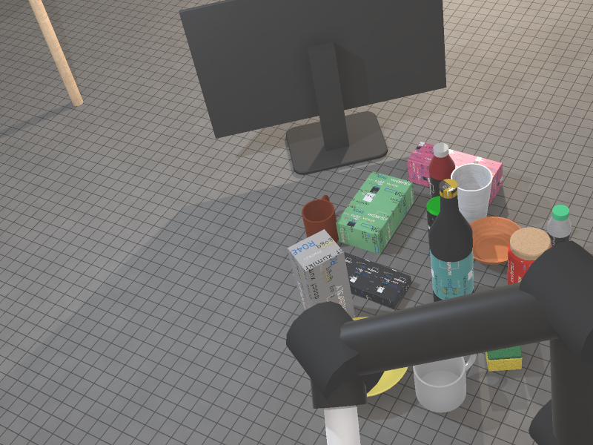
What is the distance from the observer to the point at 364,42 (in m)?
1.844

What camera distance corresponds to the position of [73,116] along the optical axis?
89.52 inches

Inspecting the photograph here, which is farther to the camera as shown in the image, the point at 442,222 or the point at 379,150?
the point at 379,150

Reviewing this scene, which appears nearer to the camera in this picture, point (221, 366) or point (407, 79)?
point (221, 366)

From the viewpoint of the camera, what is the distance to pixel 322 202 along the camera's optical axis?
1.793m

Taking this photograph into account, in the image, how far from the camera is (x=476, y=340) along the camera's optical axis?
1017 mm

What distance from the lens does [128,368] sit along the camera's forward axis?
5.452ft

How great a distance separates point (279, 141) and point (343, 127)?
0.184m

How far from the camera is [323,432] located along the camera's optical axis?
149.9 centimetres

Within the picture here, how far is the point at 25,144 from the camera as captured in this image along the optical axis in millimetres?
2220

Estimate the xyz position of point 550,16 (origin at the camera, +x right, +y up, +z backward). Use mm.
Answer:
(659, 534, -2250)

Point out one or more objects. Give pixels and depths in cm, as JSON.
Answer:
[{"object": "box", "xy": [376, 281], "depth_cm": 168.5}]

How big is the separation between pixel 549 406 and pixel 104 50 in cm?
172.7

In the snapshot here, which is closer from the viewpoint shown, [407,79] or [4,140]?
[407,79]

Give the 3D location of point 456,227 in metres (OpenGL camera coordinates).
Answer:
(0.275, -0.008, -1.485)

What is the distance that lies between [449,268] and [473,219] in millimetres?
254

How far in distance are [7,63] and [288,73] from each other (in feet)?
3.448

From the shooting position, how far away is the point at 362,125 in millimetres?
2045
